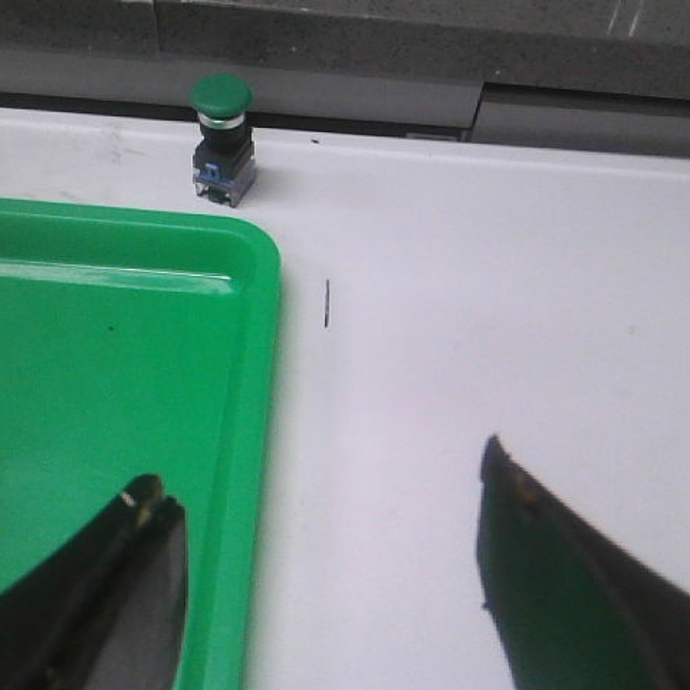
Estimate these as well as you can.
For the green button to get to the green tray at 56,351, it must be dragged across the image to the left.
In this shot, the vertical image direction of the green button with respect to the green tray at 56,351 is up.
